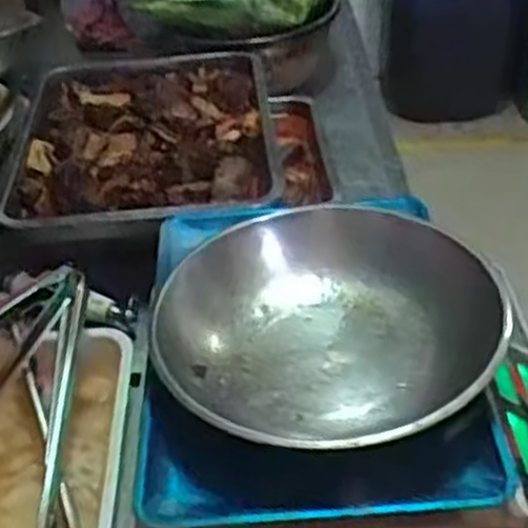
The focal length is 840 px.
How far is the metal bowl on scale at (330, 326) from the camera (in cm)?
60.6
